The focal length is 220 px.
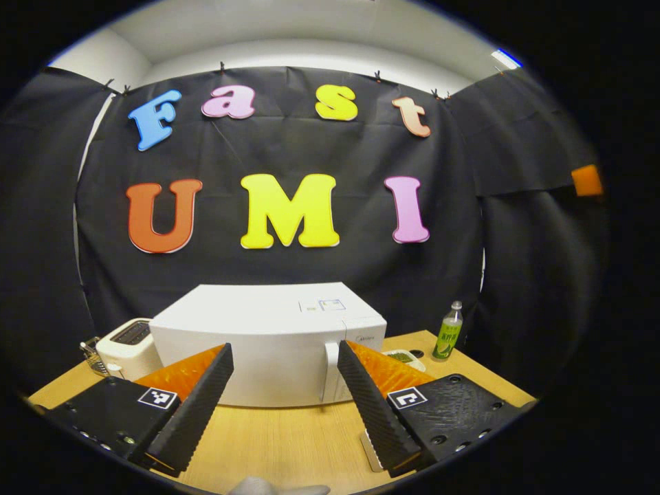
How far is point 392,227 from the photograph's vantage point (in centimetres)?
80.7

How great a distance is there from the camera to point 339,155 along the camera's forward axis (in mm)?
798

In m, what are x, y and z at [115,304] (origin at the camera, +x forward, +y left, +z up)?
(0.502, 0.800, -0.255)

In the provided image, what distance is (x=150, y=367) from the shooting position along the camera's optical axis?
0.876 ft

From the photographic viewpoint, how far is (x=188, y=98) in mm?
589

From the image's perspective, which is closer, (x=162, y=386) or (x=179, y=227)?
(x=162, y=386)

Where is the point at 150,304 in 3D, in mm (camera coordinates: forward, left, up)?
(563, 625, -235)

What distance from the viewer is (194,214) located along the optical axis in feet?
2.099

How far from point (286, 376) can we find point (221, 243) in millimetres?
541

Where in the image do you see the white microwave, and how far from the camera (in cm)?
[265,340], 29.0 cm

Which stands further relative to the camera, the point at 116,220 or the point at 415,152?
the point at 415,152

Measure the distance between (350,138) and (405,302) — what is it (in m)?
0.774

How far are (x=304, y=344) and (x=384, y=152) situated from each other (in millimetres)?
830

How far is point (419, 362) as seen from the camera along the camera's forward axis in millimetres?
498

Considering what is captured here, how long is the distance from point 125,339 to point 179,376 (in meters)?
0.422

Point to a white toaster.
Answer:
(127, 342)

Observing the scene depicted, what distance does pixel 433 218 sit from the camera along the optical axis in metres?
0.835

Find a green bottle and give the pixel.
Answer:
(447, 331)

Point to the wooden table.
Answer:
[278, 440]

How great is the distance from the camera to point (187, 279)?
24.55 inches

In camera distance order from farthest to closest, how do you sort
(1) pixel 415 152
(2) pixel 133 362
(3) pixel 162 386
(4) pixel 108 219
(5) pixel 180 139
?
(1) pixel 415 152
(5) pixel 180 139
(4) pixel 108 219
(2) pixel 133 362
(3) pixel 162 386
